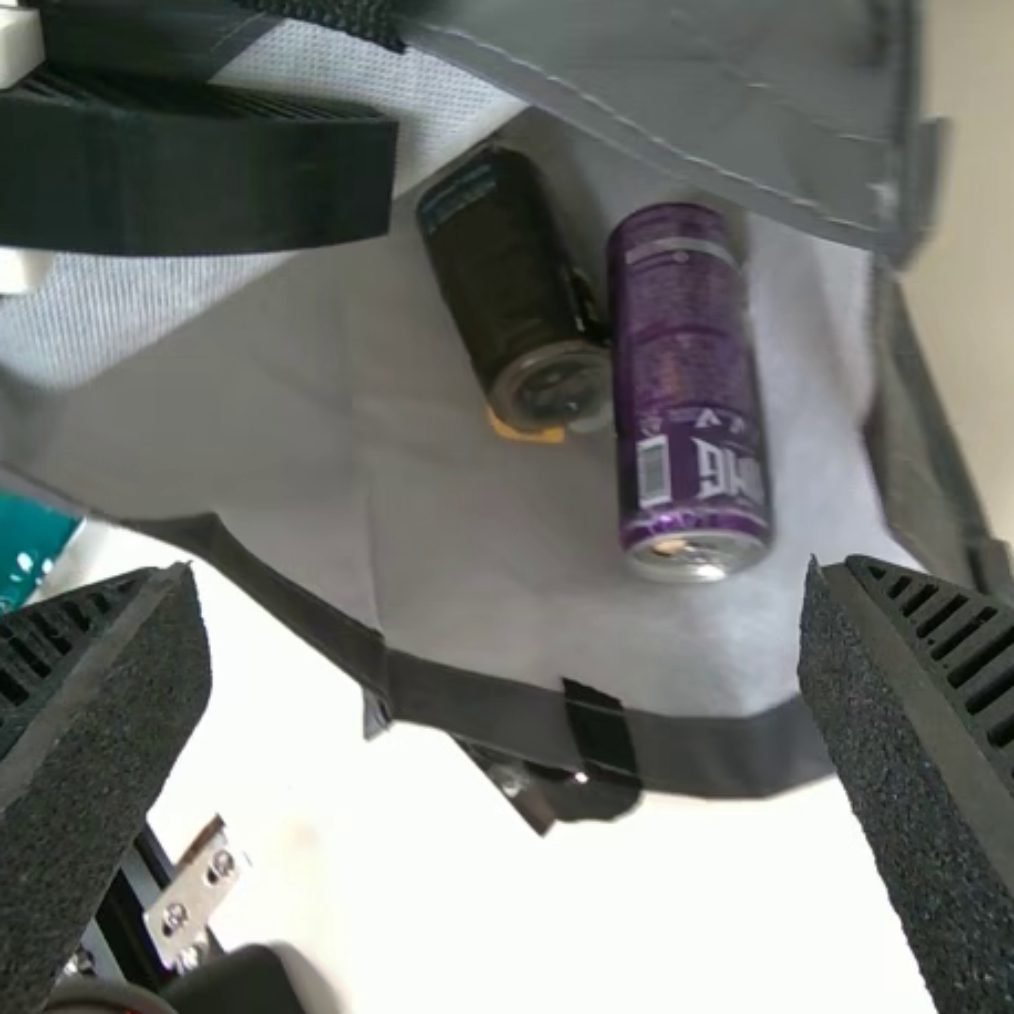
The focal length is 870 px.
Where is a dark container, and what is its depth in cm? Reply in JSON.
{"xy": [510, 286], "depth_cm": 38.1}
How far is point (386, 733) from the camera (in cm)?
42.3
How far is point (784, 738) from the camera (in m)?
0.325
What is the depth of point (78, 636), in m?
0.094
